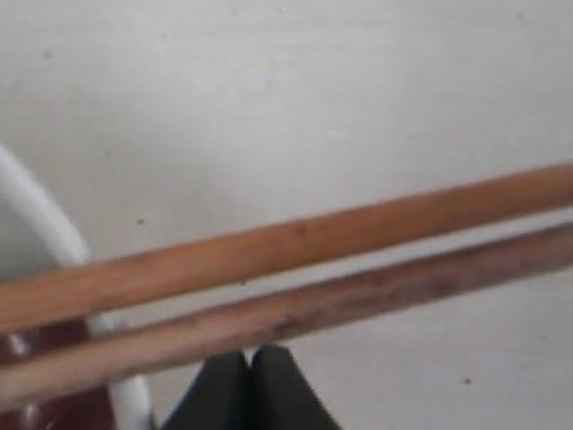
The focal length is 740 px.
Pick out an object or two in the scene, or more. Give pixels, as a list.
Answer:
- chopsticks (319, 247)

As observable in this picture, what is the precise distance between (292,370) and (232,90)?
0.065 meters

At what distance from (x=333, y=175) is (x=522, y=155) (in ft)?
0.116

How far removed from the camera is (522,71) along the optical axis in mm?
144

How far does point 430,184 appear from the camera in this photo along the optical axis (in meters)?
0.147

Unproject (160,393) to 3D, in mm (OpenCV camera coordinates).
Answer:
(-26, 37, 154)

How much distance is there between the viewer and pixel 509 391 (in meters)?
0.147

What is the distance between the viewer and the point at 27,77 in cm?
15.6

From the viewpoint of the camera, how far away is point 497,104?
5.70 inches

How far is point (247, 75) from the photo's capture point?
150 mm

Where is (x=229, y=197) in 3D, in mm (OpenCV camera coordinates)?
(-12, -4, 152)

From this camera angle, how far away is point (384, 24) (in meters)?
0.146

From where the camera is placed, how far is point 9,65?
0.156 m

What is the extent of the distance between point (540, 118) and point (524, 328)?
4.0cm

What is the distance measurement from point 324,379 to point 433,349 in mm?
23
